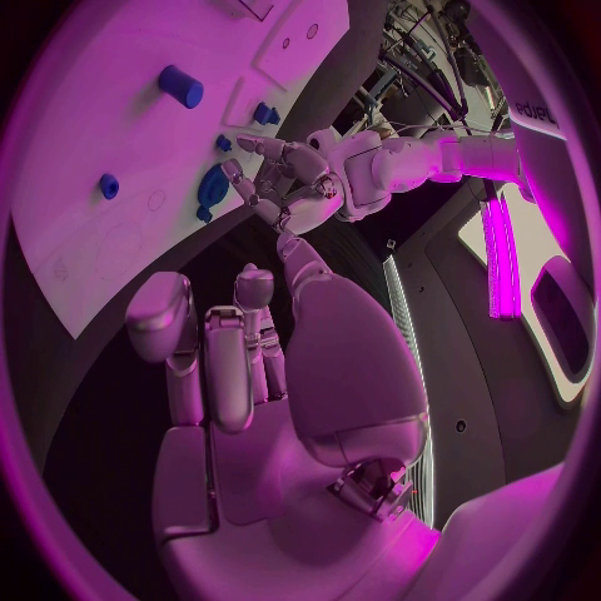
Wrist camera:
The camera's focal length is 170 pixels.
Depth-wise, which is further back, the surface at (189,140) or the surface at (351,246)?
Answer: The surface at (351,246).
Distance from camera: which is greater, the surface at (177,253) or the surface at (411,229)?
Answer: The surface at (411,229).
How far is the surface at (187,231) from me, looking through this camera?
Answer: ~0.8 ft.
